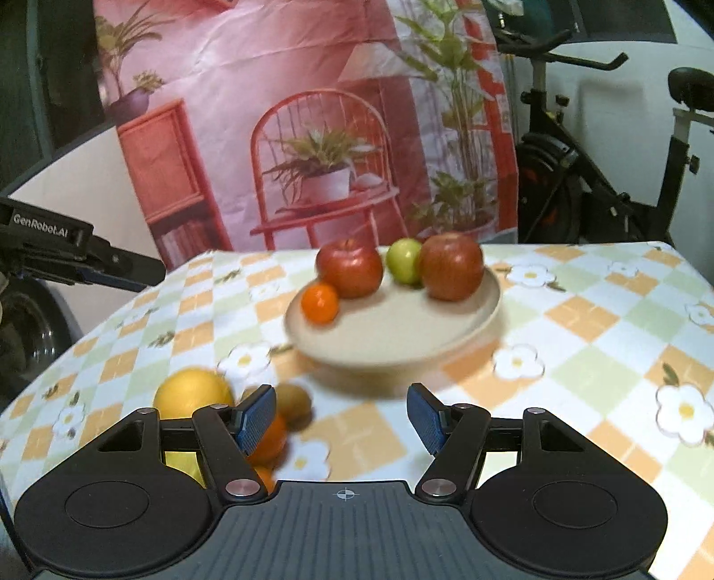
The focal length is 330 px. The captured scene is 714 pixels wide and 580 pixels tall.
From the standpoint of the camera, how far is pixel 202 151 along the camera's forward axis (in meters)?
0.757

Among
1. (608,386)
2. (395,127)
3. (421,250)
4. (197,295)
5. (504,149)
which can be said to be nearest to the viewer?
(608,386)

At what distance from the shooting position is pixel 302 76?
2.429 feet

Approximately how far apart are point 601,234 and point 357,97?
925 mm

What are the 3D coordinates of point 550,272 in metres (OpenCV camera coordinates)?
(0.223, -0.042, 0.306)

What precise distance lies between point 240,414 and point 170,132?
0.896 m

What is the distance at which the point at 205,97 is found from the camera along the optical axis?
69.2 centimetres

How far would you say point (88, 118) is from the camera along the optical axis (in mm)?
885

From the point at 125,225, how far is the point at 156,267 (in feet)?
3.628

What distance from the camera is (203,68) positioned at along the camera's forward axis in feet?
2.132

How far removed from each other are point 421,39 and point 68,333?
1638 millimetres

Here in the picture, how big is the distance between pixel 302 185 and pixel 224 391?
79.0 centimetres

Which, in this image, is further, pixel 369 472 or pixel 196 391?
pixel 196 391

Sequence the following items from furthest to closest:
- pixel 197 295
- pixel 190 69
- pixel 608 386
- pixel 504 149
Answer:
pixel 504 149, pixel 190 69, pixel 197 295, pixel 608 386

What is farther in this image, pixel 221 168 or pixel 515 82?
pixel 515 82

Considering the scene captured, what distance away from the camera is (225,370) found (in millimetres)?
293

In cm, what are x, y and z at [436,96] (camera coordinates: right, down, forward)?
(29.8, -67.8, 85.9)

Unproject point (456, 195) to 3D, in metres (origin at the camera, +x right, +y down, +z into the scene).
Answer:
(0.386, -0.394, 1.029)

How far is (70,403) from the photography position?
0.292 metres

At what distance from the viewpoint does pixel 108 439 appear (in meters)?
0.063

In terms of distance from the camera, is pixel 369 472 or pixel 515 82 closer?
pixel 369 472

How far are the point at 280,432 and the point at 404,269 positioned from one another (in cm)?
20.2

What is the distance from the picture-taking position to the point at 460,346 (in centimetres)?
21.2
